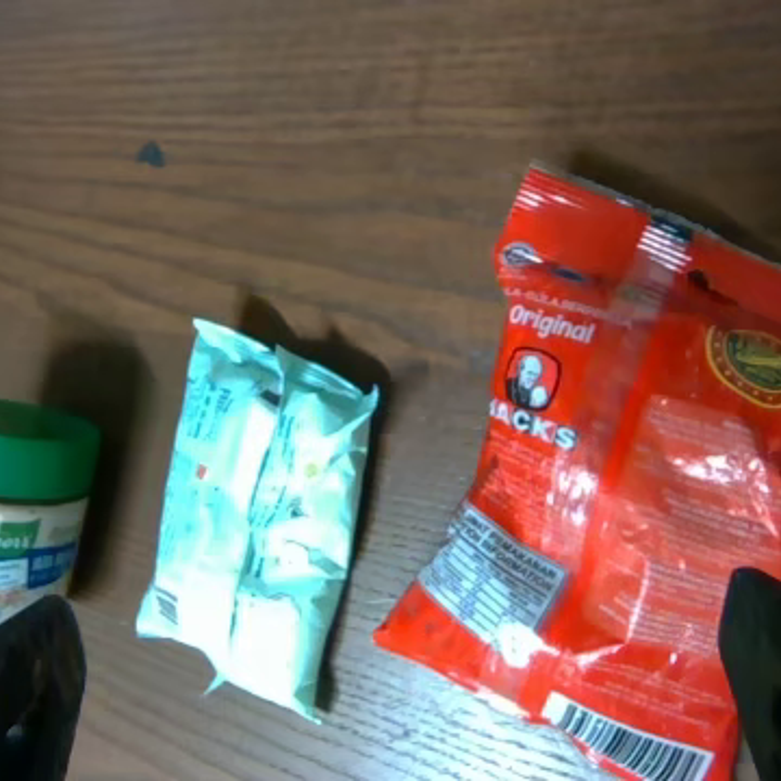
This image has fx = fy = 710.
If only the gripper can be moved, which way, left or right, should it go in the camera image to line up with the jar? left
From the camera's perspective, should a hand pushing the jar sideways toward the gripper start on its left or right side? left
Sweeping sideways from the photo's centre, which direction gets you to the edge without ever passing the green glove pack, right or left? right
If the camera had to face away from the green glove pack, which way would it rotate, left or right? right
